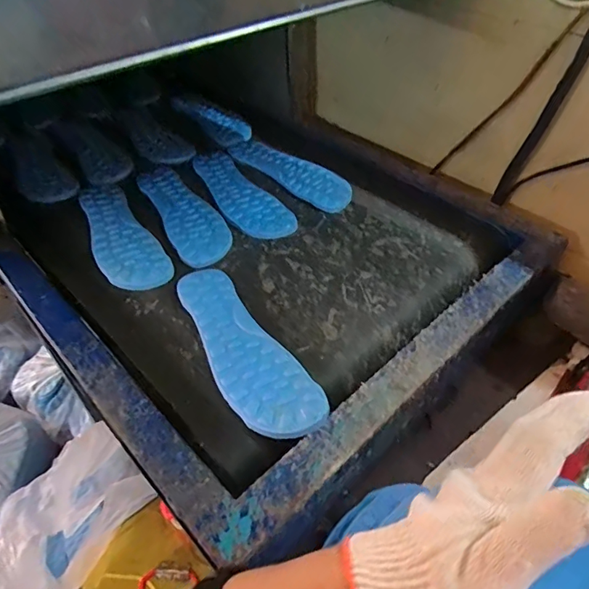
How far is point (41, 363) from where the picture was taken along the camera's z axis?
1.107 metres

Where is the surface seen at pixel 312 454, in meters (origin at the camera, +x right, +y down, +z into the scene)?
(0.017, 0.147, 0.427)

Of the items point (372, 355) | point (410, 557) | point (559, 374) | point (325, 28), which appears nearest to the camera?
point (410, 557)

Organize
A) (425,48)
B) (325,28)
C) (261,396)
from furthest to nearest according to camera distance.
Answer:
(325,28) > (425,48) > (261,396)

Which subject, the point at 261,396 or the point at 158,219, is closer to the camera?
the point at 261,396

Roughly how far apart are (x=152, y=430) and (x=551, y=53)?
0.629 meters

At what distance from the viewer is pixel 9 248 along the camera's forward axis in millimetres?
649

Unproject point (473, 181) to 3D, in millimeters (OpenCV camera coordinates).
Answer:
(282, -178, 731)

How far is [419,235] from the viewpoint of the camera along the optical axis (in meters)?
0.664

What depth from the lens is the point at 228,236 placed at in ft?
2.188

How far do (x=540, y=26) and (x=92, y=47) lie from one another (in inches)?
22.80

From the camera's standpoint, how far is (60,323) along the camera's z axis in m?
0.549

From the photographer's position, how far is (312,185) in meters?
0.742

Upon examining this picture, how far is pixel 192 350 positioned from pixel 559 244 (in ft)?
1.677

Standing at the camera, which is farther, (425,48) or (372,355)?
(425,48)

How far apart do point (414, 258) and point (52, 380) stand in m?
0.887

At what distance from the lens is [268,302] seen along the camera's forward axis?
1.874 ft

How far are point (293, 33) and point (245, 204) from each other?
334mm

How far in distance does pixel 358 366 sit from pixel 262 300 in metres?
0.143

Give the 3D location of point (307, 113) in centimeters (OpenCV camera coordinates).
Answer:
(2.7, -35.9, 92.4)

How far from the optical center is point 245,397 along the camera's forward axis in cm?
46.9

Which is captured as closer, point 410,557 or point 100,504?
point 410,557

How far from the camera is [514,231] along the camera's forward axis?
0.660 meters
